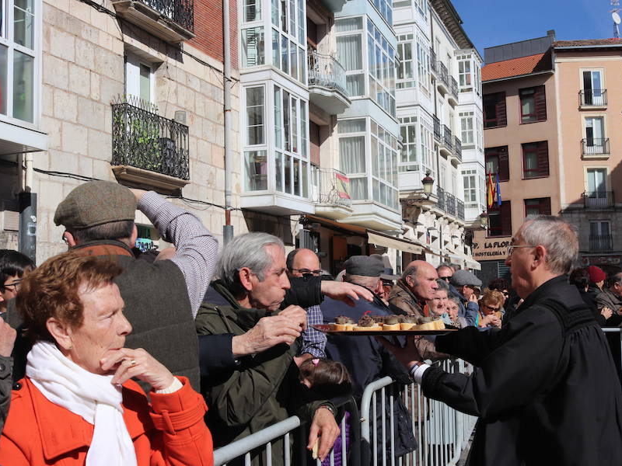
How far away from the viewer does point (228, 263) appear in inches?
140

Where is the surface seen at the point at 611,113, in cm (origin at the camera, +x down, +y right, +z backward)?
(-769, 1923, -4371)

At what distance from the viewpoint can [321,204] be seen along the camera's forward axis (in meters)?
20.4

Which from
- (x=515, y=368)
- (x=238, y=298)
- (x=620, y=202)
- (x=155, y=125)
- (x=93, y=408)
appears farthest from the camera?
(x=620, y=202)

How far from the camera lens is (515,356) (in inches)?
118

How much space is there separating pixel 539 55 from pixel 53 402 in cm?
5026

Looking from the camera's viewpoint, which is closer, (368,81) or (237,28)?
(237,28)

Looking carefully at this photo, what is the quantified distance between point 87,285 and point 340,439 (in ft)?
5.80

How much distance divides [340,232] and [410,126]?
762cm

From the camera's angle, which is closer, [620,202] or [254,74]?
[254,74]

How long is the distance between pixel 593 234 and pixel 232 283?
143 feet

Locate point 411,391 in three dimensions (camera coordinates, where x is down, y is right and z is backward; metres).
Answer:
(1.10, 0.70, -4.75)

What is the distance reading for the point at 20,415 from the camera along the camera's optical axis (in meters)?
2.03

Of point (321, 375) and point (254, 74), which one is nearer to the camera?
point (321, 375)

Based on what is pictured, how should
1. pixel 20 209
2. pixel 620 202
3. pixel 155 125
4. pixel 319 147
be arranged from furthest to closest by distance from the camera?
pixel 620 202 → pixel 319 147 → pixel 155 125 → pixel 20 209

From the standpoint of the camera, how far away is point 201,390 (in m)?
2.96

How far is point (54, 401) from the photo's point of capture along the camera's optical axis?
2050mm

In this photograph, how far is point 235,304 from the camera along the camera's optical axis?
3454 millimetres

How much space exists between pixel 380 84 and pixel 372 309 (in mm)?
20281

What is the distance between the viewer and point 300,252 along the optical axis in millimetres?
5510

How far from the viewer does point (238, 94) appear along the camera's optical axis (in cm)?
1736

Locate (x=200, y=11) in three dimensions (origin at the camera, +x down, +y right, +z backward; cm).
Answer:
(-521, -258, -1619)

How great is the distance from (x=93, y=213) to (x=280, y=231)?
16.4 m
